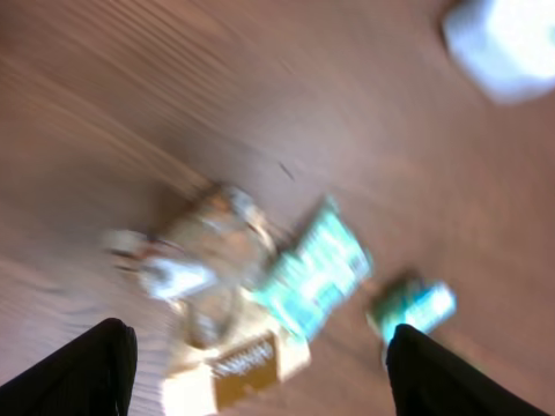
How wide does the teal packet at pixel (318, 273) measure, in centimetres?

Roughly 7 centimetres

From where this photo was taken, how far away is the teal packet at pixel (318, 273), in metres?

Roughly 0.37 metres

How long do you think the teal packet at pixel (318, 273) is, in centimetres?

Roughly 12 centimetres

